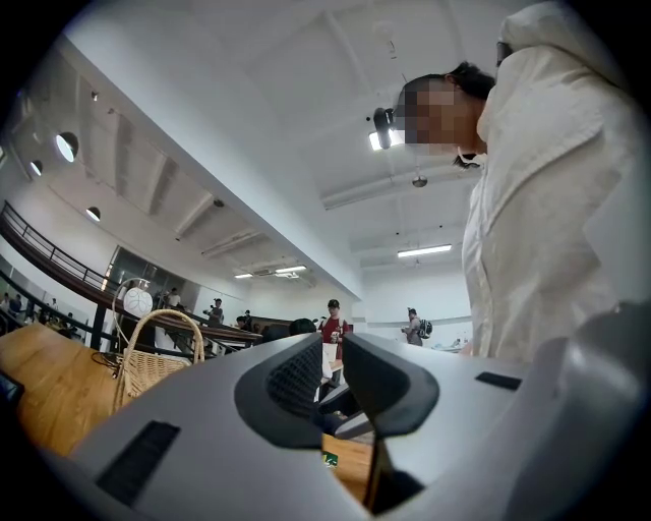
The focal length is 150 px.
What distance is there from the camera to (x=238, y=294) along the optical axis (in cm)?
539.2

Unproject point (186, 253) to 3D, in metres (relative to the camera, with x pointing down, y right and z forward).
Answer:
(-0.189, -4.751, 4.103)

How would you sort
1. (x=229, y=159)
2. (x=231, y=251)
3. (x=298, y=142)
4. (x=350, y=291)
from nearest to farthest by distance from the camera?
(x=229, y=159) → (x=298, y=142) → (x=350, y=291) → (x=231, y=251)

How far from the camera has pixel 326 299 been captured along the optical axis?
4.932 meters

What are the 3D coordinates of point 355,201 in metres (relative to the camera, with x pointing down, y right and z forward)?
(-1.039, 0.497, 2.650)

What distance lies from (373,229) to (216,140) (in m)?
3.210

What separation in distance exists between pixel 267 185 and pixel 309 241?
1.010m

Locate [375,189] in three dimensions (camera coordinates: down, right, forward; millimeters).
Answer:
(-1219, 836, 2483)

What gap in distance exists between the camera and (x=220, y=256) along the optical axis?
16.515 feet

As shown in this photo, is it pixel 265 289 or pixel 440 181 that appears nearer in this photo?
pixel 440 181

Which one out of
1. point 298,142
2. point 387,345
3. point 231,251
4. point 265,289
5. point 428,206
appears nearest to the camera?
point 387,345

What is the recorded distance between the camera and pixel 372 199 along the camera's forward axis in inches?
107.42

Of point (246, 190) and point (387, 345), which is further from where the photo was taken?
point (246, 190)

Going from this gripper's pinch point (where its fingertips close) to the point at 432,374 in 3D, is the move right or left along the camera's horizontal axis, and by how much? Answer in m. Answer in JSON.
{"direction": "right", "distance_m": 0.035}

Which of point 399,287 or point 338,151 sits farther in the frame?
point 399,287

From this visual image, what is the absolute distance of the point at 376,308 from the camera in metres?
4.110

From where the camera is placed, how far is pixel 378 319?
3.978 meters

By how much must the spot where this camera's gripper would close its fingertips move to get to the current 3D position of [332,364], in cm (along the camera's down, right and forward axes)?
(119.4, 4.2, 150.0)

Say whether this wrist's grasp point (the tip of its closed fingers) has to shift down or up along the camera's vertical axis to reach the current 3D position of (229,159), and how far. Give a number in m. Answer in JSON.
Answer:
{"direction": "up", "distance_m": 1.042}

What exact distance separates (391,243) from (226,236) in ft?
15.152

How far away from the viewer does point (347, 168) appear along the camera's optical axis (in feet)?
7.635

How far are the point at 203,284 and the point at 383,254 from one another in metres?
5.950

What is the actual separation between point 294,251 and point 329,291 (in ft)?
10.277

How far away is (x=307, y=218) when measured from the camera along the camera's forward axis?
238.3 centimetres

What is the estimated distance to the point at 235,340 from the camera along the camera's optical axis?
111.2 centimetres

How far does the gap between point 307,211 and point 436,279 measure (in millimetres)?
3853

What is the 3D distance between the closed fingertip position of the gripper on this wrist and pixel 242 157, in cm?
192.9
